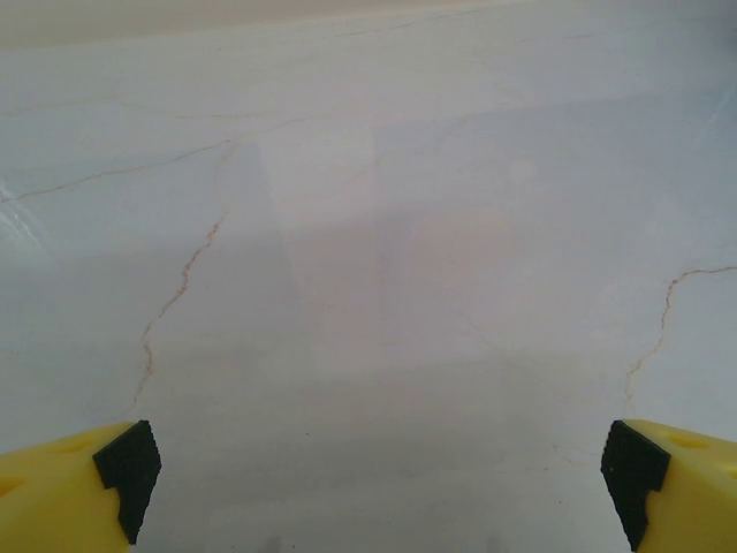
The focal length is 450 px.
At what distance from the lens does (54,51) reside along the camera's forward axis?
35.1 cm

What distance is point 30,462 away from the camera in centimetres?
7.3

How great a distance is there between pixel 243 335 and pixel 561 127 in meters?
0.21

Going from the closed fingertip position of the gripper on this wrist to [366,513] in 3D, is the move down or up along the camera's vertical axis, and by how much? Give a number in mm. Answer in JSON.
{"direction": "down", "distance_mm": 40}

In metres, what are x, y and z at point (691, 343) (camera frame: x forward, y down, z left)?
(0.174, 0.026, -0.125)

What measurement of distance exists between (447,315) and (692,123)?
202mm

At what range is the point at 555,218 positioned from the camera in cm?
21.8

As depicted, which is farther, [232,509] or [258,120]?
[258,120]

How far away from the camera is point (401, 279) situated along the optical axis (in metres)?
0.20

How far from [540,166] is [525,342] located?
11.1cm

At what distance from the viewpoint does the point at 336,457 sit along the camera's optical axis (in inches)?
6.01

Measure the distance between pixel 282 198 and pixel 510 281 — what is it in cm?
12.0

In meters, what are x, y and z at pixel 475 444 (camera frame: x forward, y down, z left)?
(0.154, 0.057, -0.036)

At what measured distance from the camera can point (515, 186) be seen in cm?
23.3

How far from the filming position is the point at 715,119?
26.2cm

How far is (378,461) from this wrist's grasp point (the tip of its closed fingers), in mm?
64

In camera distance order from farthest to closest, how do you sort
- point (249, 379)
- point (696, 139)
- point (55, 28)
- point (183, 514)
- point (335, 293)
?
point (55, 28) → point (696, 139) → point (335, 293) → point (249, 379) → point (183, 514)

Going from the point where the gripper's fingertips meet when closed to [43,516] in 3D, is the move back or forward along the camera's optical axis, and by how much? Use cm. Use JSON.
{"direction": "back", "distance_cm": 2.9}

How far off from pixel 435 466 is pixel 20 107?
1.133 ft

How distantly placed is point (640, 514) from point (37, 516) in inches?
3.89

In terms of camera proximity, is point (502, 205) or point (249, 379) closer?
point (249, 379)

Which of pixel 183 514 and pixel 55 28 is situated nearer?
pixel 183 514

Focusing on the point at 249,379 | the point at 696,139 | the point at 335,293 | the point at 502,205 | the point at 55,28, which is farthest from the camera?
the point at 55,28

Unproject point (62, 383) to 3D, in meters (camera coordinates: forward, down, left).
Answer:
(0.174, 0.042, 0.119)

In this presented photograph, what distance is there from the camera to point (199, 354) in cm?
17.9

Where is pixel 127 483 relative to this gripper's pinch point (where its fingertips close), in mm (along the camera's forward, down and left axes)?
(-8, 5, 47)

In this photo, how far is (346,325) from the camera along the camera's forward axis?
0.607 feet
